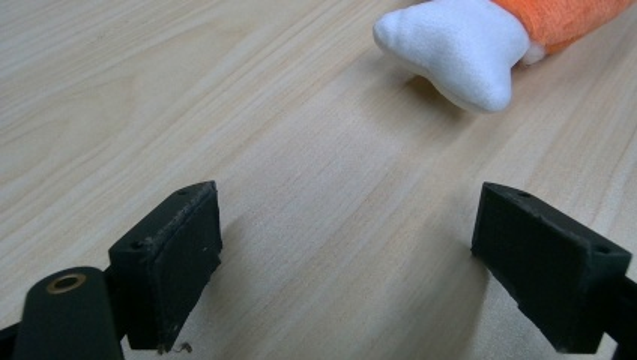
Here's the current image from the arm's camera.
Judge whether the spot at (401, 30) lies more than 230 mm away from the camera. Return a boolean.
False
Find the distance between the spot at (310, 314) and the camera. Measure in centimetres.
I'd estimate 9.6 cm.
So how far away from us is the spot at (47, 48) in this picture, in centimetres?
14.9 cm from the camera.
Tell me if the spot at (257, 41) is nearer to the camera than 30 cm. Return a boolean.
True
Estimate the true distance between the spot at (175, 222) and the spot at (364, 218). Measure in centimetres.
Roughly 6.2 cm in a straight line.
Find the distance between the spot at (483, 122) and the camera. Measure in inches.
The depth is 5.1 in.
